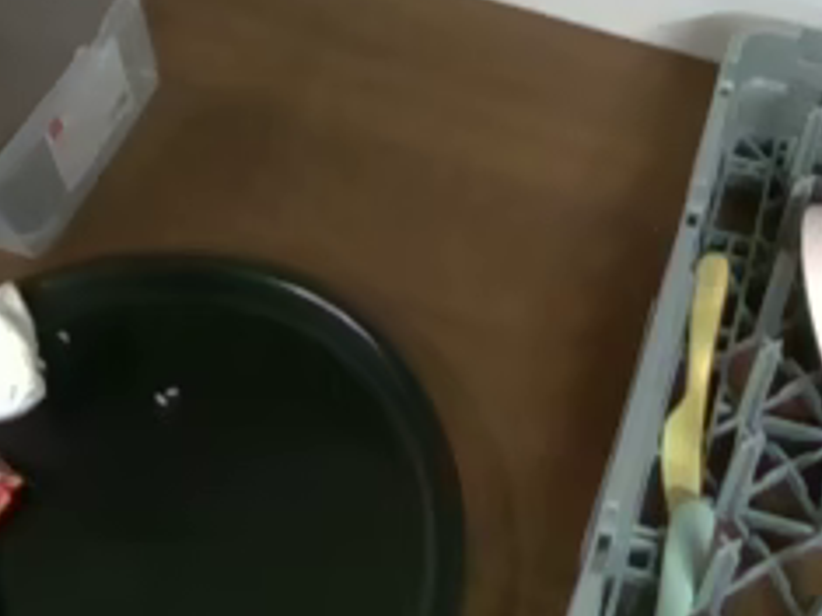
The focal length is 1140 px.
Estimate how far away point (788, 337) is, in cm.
65.5
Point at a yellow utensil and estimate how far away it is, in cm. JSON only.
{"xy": [711, 278], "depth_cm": 65.4}
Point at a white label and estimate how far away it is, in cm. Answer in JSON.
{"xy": [99, 99], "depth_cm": 70.7}
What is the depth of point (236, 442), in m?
0.626
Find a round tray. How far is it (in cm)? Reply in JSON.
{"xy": [232, 526], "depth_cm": 59.7}
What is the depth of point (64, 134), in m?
0.674
